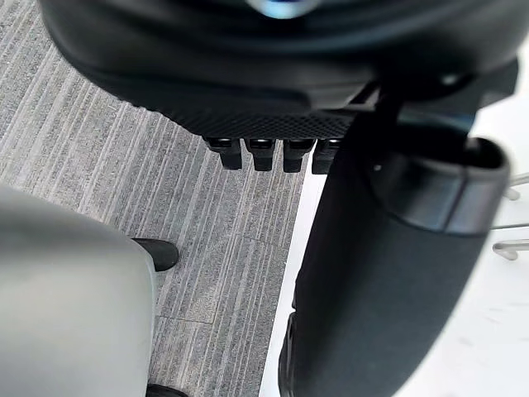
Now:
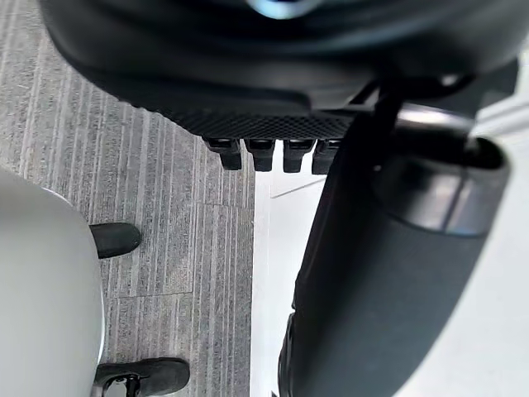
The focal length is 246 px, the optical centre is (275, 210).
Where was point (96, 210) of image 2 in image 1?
[146, 225]
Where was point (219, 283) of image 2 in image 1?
[240, 320]
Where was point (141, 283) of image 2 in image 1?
[168, 303]
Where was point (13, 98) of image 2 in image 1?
[102, 116]
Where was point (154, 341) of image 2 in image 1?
[164, 366]
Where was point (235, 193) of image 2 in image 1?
[273, 231]
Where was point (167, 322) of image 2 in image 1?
[181, 350]
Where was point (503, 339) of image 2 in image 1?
out of view
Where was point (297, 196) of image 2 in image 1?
hidden
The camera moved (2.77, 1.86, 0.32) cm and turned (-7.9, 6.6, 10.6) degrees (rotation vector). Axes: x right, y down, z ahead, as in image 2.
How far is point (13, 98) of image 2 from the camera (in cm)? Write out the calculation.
Match in image 1: (102, 116)
Lens distortion: too large to triangulate
Depth ≈ 46.5 cm
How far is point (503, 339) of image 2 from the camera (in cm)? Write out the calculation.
Match in image 1: out of view, so can't triangulate
Depth ≈ 19.9 cm
